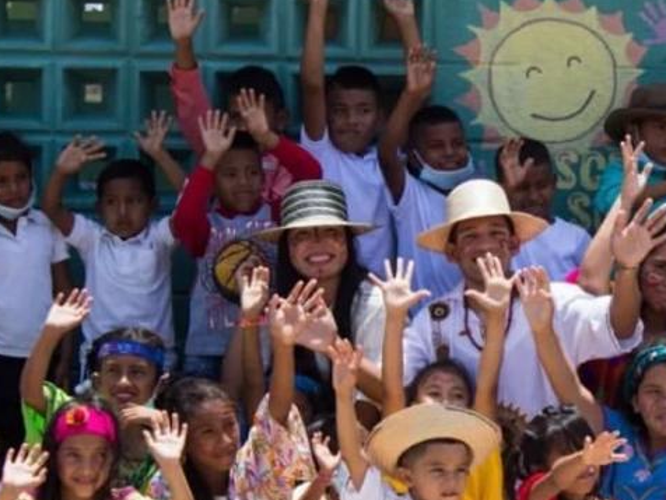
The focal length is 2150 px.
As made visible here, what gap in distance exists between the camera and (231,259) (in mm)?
7639

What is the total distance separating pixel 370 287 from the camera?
7483 mm

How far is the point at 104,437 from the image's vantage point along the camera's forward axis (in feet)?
21.2

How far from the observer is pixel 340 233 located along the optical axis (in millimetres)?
7458

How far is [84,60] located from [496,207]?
192cm

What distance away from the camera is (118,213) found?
7.83 m

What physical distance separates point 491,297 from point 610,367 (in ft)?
2.02

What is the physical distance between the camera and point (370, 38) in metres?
8.24

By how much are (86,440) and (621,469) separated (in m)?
1.72

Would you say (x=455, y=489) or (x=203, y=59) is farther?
(x=203, y=59)

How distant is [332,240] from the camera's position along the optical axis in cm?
742

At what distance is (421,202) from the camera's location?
26.1 feet

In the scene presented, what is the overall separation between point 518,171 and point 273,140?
89 cm

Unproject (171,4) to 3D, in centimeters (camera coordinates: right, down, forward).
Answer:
(-59, -90, 799)

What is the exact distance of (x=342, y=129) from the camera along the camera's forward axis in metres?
7.95

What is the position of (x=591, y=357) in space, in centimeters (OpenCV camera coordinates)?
(87, 36, 718)

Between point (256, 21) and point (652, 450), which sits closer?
point (652, 450)

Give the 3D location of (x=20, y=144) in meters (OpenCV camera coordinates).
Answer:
(-1.14, -0.38, 7.95)

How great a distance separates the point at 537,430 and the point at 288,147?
1.79 m

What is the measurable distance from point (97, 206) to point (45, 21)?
744mm

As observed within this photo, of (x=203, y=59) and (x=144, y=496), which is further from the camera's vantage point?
(x=203, y=59)
